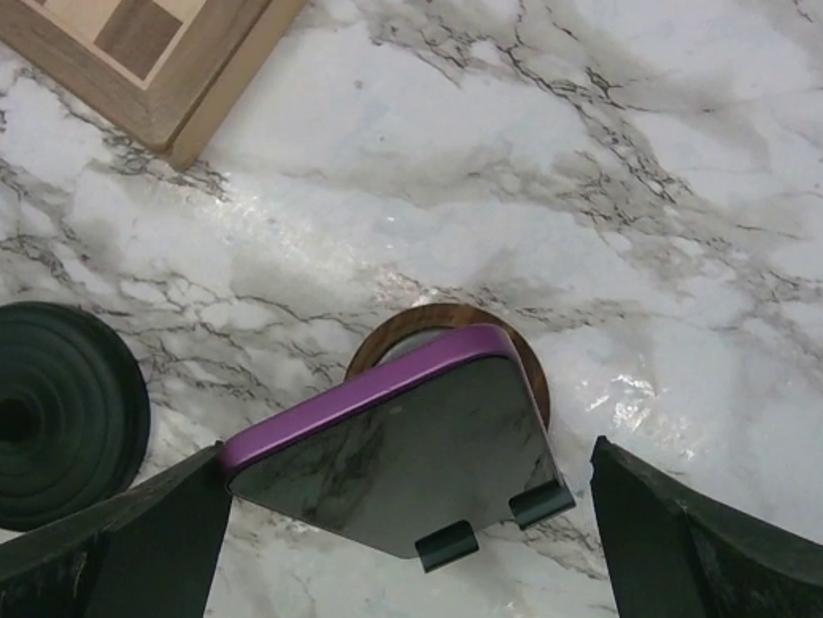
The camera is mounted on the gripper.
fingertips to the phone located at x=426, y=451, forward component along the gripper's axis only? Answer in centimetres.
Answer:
0.8 centimetres.
